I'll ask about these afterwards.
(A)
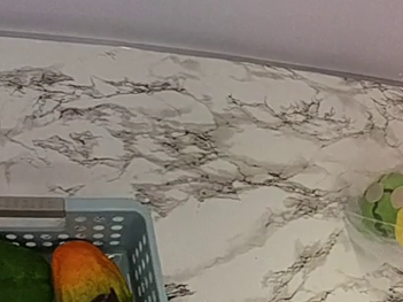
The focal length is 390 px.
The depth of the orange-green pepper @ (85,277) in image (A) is 27.6 cm.
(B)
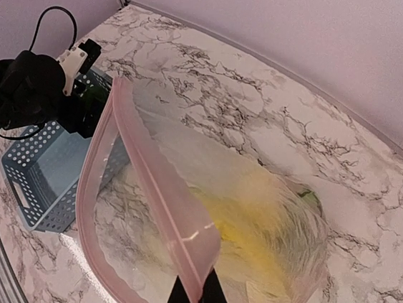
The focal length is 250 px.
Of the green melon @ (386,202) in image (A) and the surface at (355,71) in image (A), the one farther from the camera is the surface at (355,71) in image (A).
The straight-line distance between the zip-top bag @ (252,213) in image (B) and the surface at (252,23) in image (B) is 38.6 cm.
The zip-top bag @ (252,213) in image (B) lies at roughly 35.1 cm from the camera.
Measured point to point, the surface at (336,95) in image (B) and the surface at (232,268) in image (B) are 37.5 cm apart.
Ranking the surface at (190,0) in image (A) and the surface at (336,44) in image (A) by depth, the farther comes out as the surface at (336,44) in image (A).
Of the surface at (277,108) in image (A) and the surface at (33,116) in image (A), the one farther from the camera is the surface at (277,108) in image (A).
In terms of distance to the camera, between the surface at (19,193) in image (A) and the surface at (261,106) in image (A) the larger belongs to the surface at (261,106) in image (A).
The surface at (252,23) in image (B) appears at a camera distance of 47.7 cm.
